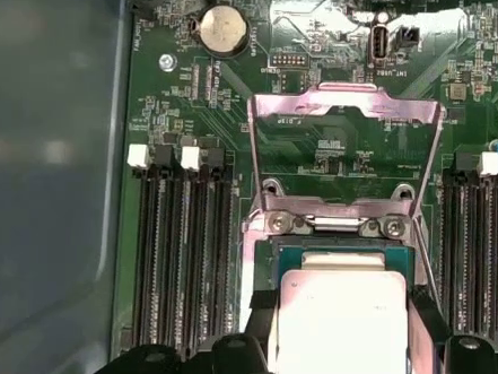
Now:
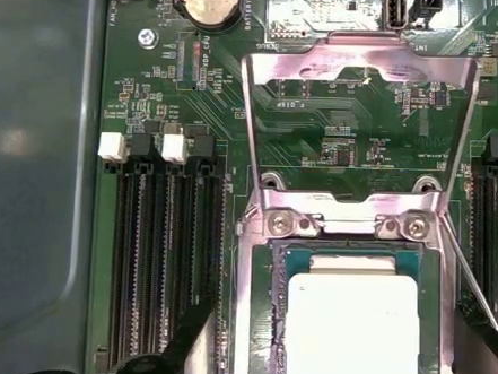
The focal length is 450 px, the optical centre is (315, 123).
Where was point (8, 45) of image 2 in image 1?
[59, 74]
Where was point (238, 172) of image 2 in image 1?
[244, 178]
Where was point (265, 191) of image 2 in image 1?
[266, 196]
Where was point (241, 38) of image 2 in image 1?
[247, 64]
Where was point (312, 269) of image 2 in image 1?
[304, 265]
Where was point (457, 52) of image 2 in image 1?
[432, 78]
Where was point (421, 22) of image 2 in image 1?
[402, 51]
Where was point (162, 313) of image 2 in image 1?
[177, 297]
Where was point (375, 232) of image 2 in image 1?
[359, 230]
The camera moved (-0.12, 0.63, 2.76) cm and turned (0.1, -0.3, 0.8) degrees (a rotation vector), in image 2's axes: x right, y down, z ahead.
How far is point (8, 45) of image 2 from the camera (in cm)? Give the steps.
Same point in image 1: (59, 74)
Lens distortion: too large to triangulate
Depth ≈ 11.8 cm
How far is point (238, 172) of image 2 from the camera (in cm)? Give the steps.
Same point in image 1: (244, 178)
Lens distortion: small
Corrected for the turn = (244, 178) rotated by (-0.1, 0.3, -0.8) degrees = (247, 180)
Shift in x = 247 - 238 = 9 px, too small to triangulate
Depth ≈ 15.9 cm
